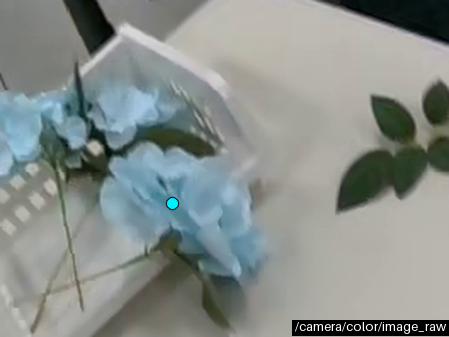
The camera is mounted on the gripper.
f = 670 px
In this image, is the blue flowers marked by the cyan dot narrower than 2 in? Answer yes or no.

no

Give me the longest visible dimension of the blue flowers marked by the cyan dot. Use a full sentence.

The physical length of the blue flowers marked by the cyan dot comes to roughly 6.4 in.

